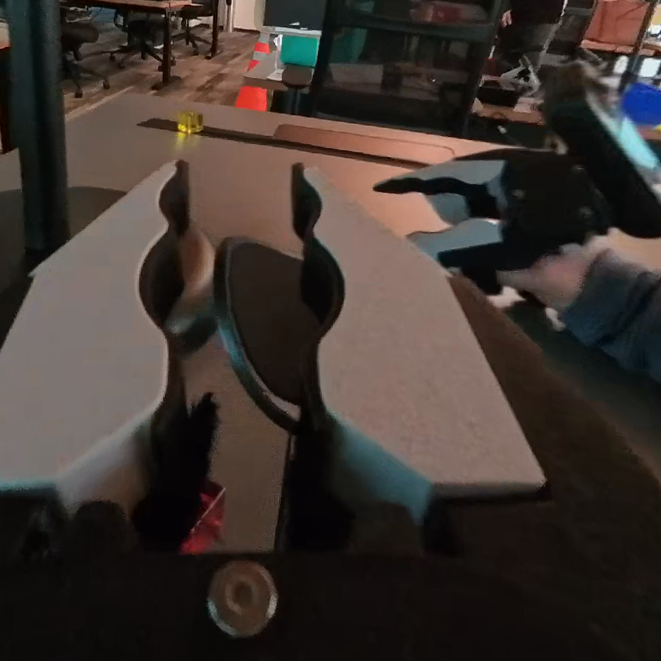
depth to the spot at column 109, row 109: 72.8 cm
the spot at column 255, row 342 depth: 19.5 cm
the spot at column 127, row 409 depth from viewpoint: 7.2 cm
